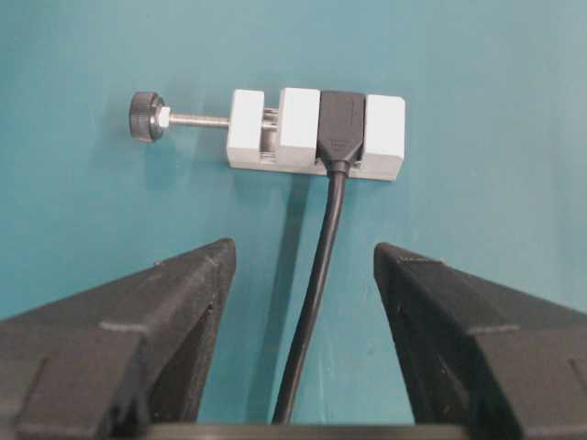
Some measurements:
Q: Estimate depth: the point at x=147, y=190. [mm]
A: 228 mm
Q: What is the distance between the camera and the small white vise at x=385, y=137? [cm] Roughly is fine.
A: 21 cm
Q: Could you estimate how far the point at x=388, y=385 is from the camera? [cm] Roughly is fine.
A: 21 cm
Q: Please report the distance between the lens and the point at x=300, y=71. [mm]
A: 249 mm
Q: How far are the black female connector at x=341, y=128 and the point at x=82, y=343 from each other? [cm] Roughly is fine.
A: 15 cm
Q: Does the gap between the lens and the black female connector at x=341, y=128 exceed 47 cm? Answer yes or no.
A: no
